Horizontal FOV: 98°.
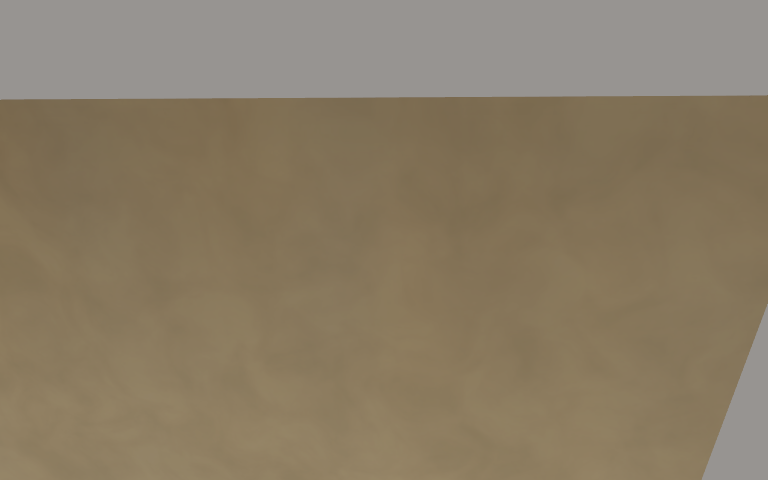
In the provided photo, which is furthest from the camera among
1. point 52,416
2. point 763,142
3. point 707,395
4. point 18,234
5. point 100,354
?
point 52,416

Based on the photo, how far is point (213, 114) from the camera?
4.734ft

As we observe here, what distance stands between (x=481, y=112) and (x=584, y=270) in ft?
2.583

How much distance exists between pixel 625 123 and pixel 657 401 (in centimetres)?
126.4

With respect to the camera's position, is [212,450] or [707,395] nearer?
[707,395]

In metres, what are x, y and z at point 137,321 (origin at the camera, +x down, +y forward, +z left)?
(0.441, 1.823, 1.334)

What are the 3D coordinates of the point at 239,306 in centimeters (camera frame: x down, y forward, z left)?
(33.7, 170.6, 73.2)

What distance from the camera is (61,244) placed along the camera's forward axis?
1.744 meters

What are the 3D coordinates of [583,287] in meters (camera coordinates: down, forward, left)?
(0.203, 1.442, -0.854)

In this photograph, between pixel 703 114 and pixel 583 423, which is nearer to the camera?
pixel 703 114

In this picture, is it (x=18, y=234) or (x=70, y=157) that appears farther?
(x=18, y=234)

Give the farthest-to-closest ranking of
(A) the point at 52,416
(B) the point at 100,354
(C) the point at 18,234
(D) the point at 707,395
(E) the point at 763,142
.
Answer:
1. (A) the point at 52,416
2. (B) the point at 100,354
3. (C) the point at 18,234
4. (D) the point at 707,395
5. (E) the point at 763,142

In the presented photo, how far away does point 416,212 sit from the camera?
1.446 meters

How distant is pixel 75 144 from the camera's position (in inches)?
61.84

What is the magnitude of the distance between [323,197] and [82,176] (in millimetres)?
1191

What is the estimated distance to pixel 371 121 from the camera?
1364 mm

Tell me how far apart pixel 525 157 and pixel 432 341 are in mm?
920

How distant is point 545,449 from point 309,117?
195.4 cm

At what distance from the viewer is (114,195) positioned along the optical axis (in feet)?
5.316

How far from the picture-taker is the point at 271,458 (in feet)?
6.501

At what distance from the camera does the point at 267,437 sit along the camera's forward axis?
6.358 feet

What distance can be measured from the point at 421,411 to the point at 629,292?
1119 mm

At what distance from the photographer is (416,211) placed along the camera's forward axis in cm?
144.5
